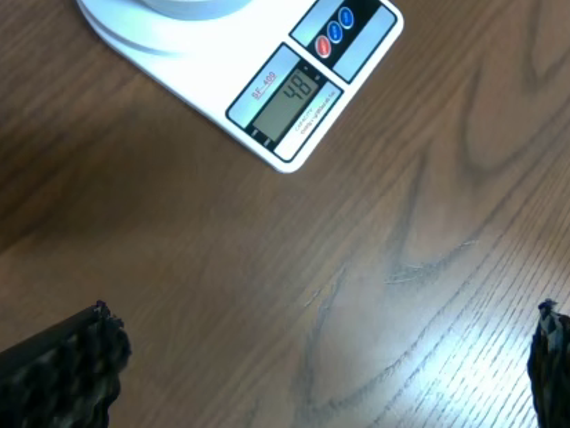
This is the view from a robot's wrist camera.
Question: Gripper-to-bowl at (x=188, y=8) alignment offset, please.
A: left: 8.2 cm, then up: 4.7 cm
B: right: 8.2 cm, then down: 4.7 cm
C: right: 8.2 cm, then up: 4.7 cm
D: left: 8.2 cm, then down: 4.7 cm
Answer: A

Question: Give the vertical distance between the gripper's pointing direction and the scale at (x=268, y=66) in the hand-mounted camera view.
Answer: Up: 0.6 cm

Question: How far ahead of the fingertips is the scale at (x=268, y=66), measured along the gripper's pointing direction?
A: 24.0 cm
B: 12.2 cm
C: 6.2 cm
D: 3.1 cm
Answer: A

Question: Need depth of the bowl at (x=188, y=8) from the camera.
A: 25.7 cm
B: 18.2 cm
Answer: A

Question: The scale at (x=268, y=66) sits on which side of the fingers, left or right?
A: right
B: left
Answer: B

